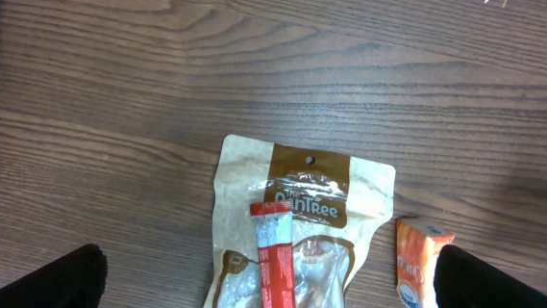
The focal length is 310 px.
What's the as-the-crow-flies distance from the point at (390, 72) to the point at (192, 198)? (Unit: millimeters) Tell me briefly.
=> approx 210 mm
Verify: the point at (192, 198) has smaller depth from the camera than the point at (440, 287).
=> no
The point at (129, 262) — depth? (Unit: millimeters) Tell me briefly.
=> Close to 281 mm.
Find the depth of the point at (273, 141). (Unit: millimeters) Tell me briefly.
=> It's roughly 278 mm from the lens.
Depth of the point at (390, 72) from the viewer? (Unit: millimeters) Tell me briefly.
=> About 279 mm from the camera.
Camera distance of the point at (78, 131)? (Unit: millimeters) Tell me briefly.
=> 271 mm.
